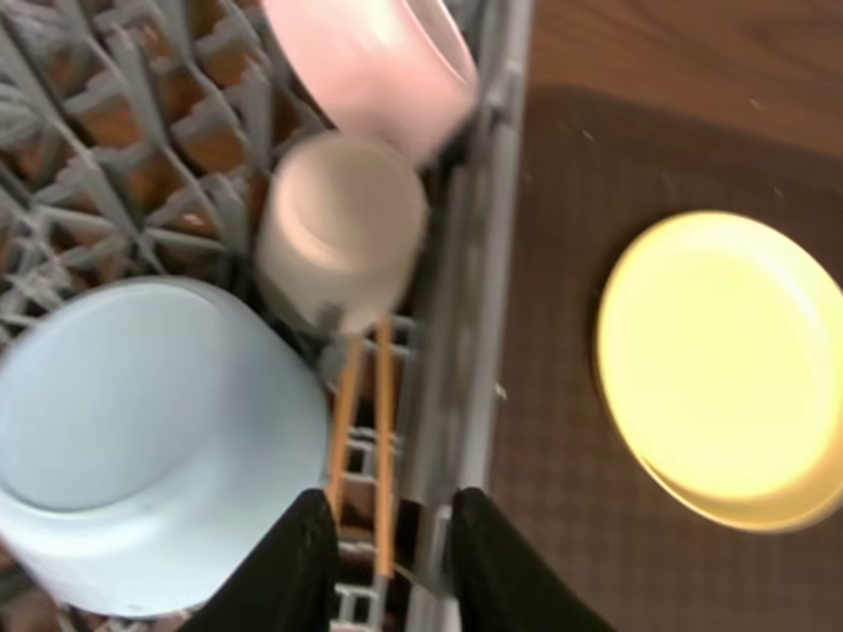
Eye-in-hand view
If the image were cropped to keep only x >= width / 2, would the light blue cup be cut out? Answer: Yes
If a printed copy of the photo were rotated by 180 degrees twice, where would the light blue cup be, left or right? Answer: Left
